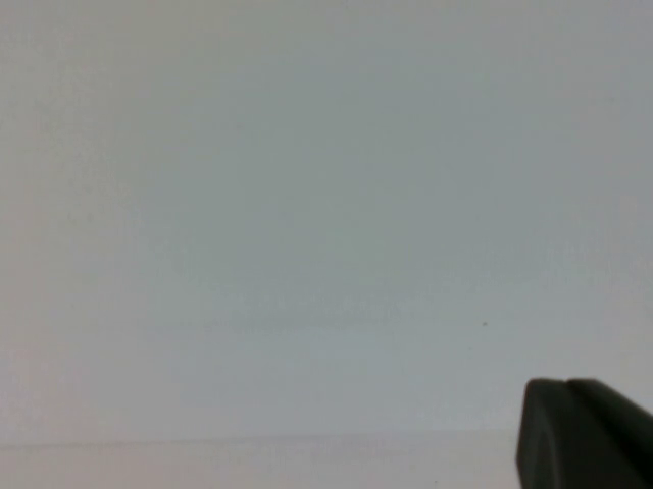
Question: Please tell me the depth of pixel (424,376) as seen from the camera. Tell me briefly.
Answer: I'd say 599 mm.

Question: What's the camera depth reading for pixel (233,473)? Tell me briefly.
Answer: About 536 mm from the camera.

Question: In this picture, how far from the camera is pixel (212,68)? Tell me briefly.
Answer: I'd estimate 490 mm.

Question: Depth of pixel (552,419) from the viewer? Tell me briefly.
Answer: About 97 mm.

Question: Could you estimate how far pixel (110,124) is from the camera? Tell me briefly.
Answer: It's roughly 503 mm from the lens.

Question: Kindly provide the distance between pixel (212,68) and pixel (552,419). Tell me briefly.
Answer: Roughly 446 mm.

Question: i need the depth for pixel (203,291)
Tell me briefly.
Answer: Looks like 561 mm.

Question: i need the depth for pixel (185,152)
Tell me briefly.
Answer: I'd say 512 mm.

